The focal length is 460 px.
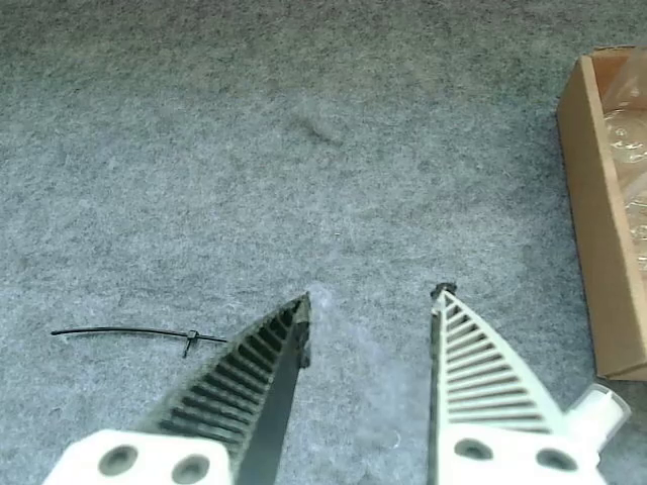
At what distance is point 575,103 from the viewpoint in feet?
0.759

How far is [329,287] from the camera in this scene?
23.3 cm

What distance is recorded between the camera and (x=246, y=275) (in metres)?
0.240

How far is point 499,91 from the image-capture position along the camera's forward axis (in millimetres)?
270

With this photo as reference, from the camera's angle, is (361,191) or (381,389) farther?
(361,191)

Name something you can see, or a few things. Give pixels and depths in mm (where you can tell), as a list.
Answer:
- clear plastic bottle [628, 152]
- white plastic stub [605, 410]: 185 mm
- brown cardboard box [605, 222]: 196 mm

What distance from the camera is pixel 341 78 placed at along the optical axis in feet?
0.942

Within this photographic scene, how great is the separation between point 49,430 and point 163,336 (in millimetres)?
67

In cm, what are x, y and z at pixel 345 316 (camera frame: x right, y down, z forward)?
(1.1, 3.7, 22.6)

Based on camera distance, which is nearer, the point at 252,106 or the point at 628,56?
the point at 628,56

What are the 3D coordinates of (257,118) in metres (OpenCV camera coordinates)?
(-0.041, -0.077, 0.281)

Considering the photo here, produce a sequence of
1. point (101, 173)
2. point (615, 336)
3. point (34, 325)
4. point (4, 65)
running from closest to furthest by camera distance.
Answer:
point (615, 336), point (34, 325), point (101, 173), point (4, 65)

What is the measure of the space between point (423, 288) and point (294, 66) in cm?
16.7

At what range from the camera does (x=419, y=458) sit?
0.646ft

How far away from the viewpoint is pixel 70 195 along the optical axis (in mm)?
273

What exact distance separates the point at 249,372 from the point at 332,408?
0.117 meters

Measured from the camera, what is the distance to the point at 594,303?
7.98 inches

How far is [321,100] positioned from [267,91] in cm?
3.6
